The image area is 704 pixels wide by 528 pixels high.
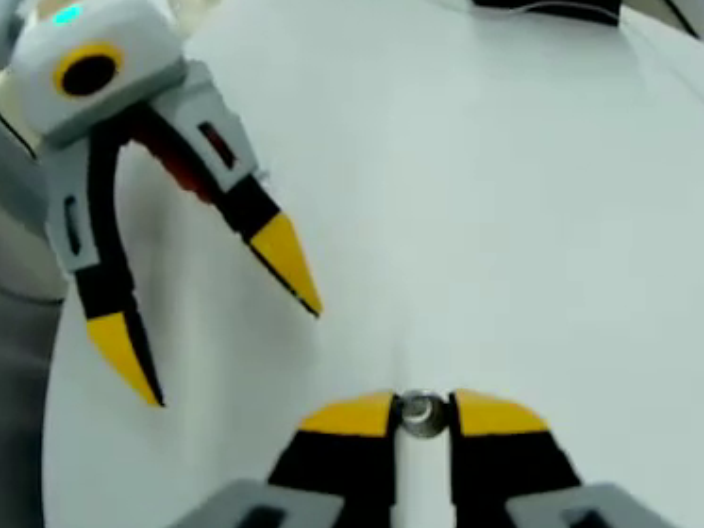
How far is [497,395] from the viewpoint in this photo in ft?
0.714

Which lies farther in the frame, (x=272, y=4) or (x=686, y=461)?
(x=272, y=4)

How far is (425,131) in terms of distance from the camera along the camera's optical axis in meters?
0.292

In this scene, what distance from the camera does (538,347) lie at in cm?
22.9

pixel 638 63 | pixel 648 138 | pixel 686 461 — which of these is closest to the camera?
pixel 686 461

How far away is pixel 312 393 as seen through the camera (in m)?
0.219

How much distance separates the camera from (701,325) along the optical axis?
0.751ft

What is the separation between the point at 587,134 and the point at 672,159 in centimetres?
11.0

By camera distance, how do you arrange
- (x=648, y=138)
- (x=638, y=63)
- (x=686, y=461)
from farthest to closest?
(x=638, y=63)
(x=648, y=138)
(x=686, y=461)

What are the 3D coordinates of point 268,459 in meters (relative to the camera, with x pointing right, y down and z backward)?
(-0.051, 0.111, -0.204)

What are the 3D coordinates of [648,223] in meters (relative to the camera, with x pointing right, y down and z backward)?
(0.245, -0.027, -0.264)

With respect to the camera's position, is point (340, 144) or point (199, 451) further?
point (340, 144)

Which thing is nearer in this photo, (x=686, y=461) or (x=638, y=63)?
(x=686, y=461)

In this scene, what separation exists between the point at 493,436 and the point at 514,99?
31.7cm

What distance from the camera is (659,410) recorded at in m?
0.207

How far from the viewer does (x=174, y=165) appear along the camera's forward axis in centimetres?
19.3

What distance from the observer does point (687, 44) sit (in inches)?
15.49

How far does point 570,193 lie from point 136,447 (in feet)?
1.171

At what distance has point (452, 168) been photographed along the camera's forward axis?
0.914ft

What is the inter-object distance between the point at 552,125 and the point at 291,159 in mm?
224

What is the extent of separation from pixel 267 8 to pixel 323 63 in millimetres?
119

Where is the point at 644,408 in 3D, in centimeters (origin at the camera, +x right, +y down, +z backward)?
(19.4, 11.1, -20.9)

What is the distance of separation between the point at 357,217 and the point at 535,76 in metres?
0.237
